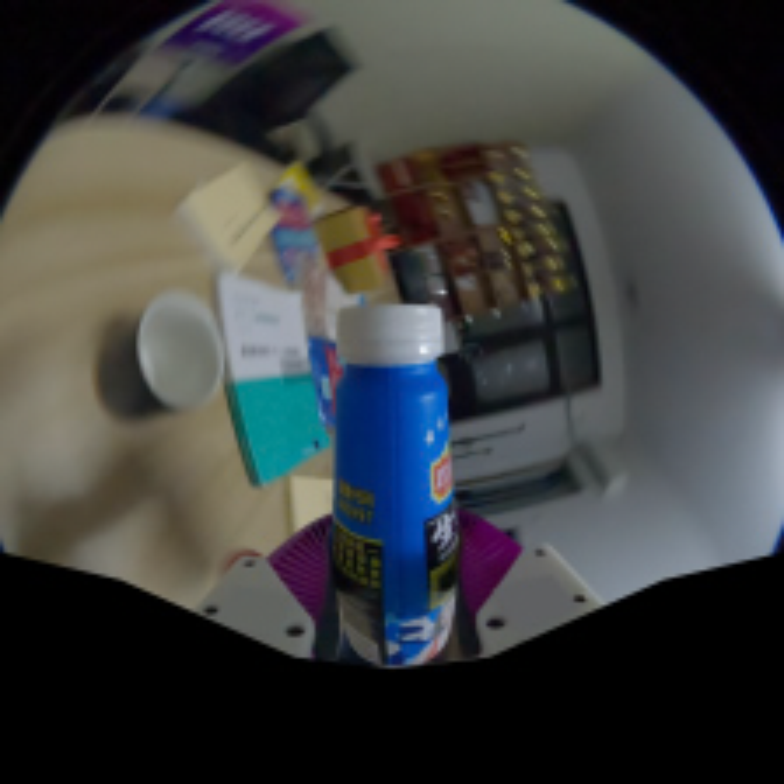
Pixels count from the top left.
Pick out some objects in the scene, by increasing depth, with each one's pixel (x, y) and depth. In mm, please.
1. white cup: [180, 348]; 178 mm
2. teal box: [278, 425]; 380 mm
3. white paper card: [264, 327]; 387 mm

